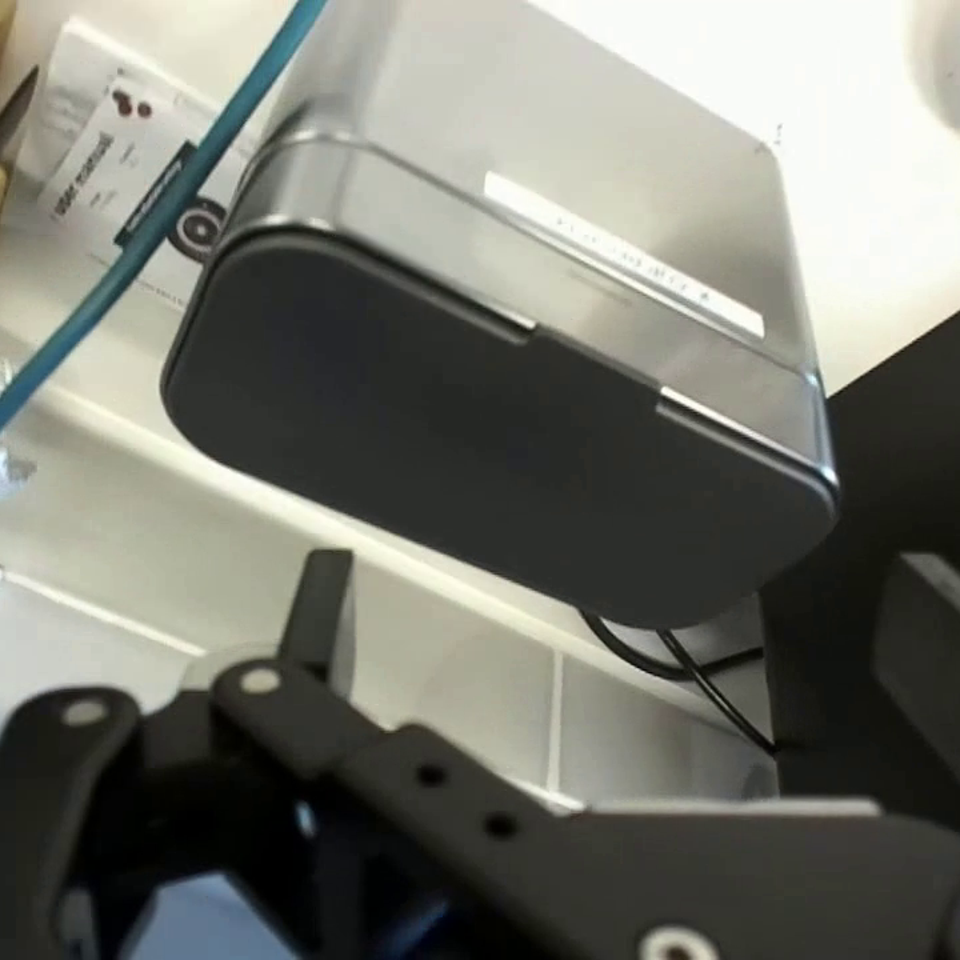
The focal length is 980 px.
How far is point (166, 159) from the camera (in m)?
0.494
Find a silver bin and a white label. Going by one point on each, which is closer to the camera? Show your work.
Silver bin: pixel (528, 294), depth ≈ 31.0 cm
White label: pixel (626, 254), depth ≈ 35.3 cm
Depths: 31.0 < 35.3
Closer to the camera: silver bin
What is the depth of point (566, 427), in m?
0.326
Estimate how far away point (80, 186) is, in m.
0.502
